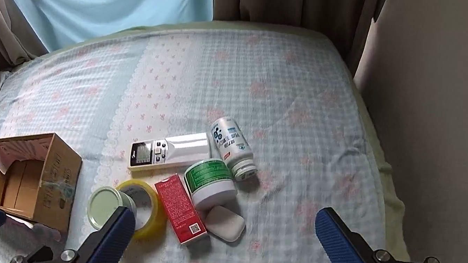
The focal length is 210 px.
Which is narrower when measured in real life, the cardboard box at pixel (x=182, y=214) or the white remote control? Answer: the cardboard box
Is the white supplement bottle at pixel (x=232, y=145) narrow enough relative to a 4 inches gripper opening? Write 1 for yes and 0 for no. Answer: 1
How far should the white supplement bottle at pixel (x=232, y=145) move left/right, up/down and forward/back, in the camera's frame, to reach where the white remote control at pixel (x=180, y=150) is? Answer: left: 3.5 inches, then down: 0.3 inches, then forward: 1.5 inches
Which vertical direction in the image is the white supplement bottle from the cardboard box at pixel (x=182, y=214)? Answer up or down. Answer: up
